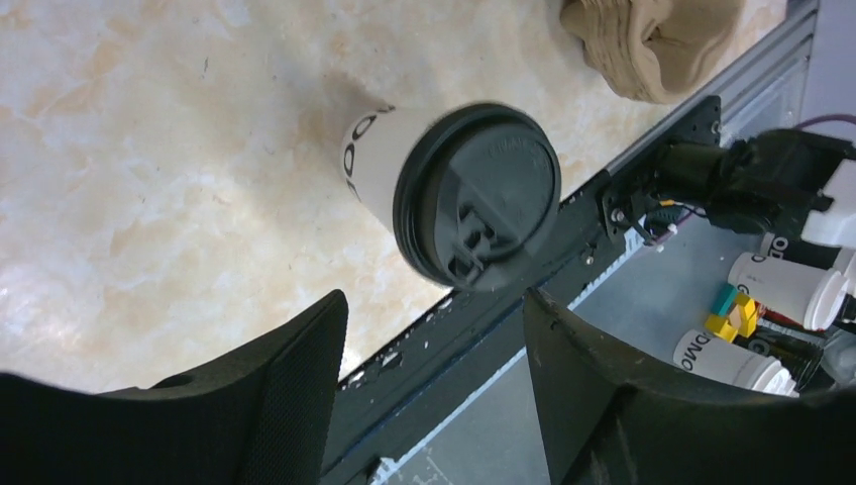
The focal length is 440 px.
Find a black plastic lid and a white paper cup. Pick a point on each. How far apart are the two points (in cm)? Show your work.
Black plastic lid: pixel (479, 181), depth ≈ 18.9 cm
White paper cup: pixel (800, 290), depth ≈ 60.3 cm
Offset in the image plane ≈ 50.1 cm
Depth offset = 60.3 - 18.9 = 41.4 cm
Total distance = sqrt(offset in the image plane^2 + depth offset^2) = sqrt(50.1^2 + 41.4^2) = 65.0 cm
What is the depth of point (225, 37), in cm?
21.8
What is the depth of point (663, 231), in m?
0.522
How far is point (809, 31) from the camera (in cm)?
55.2
